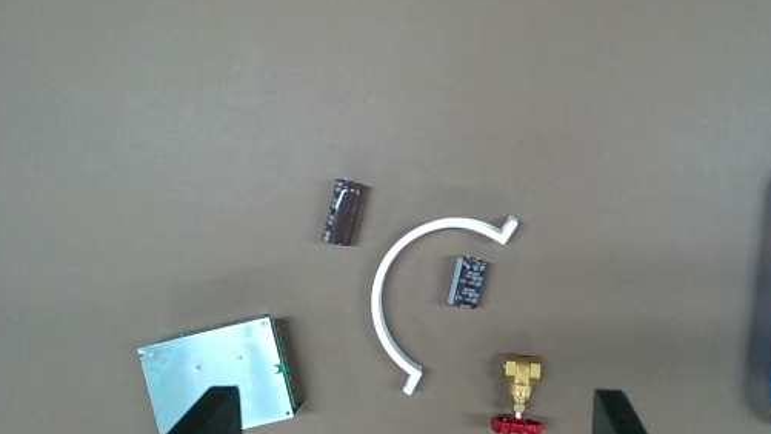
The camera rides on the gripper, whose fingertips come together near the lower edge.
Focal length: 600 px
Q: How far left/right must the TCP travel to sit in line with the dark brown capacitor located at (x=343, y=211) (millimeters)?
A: Just about 96 millimeters left.
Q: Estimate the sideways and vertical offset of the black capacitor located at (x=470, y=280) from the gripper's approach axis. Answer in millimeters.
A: It's 25 millimeters right and 57 millimeters down in the gripper's frame.
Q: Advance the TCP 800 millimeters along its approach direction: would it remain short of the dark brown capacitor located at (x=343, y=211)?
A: Nope.
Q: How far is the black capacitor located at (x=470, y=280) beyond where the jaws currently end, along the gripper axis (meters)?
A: 0.415 meters ahead.
